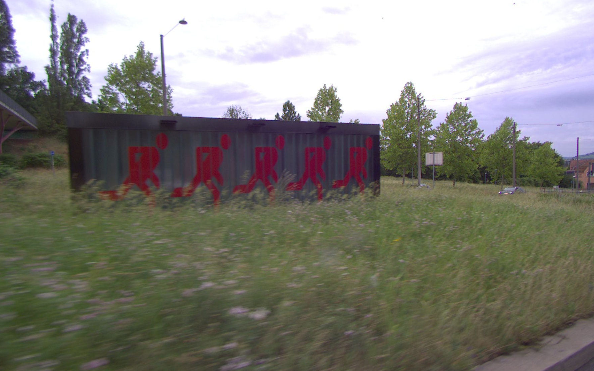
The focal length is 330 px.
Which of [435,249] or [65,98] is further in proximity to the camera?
[65,98]

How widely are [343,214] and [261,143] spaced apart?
4.02 m

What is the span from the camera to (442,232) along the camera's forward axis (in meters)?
5.72

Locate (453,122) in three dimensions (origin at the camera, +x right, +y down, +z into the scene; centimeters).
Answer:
(2456, -950, 5147)

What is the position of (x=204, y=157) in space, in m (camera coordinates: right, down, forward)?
(-2.63, -0.76, 9.39)

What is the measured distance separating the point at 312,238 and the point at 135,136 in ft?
20.1

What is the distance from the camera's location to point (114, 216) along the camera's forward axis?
5150mm

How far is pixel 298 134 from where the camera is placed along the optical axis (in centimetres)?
1064

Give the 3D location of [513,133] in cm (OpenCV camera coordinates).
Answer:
(3819, -881, 5752)

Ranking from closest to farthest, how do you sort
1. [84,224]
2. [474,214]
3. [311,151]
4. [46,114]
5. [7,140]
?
[84,224], [474,214], [311,151], [7,140], [46,114]

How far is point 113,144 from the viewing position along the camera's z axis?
334 inches

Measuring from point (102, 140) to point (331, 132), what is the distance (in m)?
6.76

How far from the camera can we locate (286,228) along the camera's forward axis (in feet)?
17.8

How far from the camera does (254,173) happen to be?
10.1m

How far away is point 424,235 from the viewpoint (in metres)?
4.58

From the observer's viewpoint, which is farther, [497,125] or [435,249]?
[497,125]

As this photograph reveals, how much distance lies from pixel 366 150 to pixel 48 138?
4920 cm

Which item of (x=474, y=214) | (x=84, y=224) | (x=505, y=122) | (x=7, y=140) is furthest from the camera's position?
(x=505, y=122)

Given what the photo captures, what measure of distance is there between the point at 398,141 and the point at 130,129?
41803 millimetres

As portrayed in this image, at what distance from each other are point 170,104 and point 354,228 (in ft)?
90.9

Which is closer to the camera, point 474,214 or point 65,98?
point 474,214

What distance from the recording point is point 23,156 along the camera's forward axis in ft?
127

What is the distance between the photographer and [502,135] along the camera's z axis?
58.0 metres
